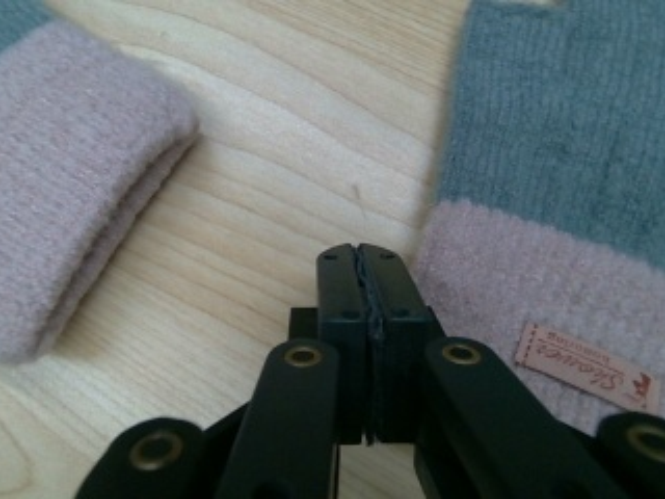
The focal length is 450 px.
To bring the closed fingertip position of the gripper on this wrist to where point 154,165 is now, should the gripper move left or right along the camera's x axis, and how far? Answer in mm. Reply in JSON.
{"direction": "left", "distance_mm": 51}

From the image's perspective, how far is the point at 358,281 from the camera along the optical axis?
0.287ft

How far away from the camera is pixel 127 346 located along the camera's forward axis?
11.4cm

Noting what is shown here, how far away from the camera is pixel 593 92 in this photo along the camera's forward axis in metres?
0.132

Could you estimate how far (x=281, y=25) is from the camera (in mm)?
137

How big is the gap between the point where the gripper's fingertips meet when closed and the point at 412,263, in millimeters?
15

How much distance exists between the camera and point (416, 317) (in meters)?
0.074

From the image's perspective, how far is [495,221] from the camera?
0.404 ft

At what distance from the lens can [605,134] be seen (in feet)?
0.422

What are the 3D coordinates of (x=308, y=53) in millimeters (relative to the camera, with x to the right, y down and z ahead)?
(-7, -59, 135)

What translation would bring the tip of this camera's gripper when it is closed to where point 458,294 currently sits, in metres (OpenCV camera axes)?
(0.022, 0.003, -0.014)

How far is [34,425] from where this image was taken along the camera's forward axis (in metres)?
0.109

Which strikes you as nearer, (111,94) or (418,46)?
(111,94)

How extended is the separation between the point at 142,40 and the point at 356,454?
0.435ft

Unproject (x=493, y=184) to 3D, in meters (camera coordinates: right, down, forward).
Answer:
(0.044, -0.018, 0.125)

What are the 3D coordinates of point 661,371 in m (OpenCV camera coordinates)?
(0.081, 0.030, 0.114)

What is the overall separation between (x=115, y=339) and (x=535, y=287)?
110mm

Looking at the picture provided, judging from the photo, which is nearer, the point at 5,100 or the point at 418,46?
the point at 5,100

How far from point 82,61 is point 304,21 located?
65mm

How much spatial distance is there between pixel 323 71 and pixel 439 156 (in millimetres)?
43

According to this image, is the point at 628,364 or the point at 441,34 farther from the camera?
the point at 441,34

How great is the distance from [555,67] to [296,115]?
78 millimetres

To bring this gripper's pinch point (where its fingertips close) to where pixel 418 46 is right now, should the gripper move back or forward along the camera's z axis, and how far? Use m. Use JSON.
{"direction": "forward", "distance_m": 0.024}

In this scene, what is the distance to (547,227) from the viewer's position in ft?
0.406

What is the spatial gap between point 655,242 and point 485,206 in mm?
46
